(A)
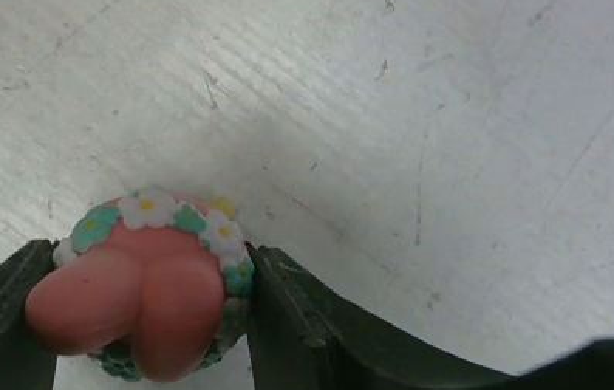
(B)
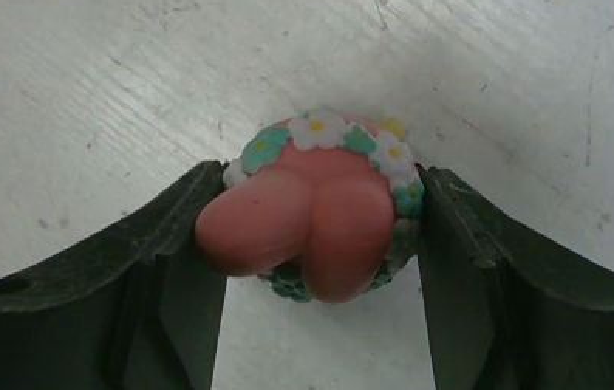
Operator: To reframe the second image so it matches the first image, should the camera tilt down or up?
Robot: Up
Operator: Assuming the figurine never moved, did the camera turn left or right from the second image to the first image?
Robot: Right
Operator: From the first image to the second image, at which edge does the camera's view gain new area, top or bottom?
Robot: Bottom
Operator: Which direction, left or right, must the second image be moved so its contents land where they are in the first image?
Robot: Left
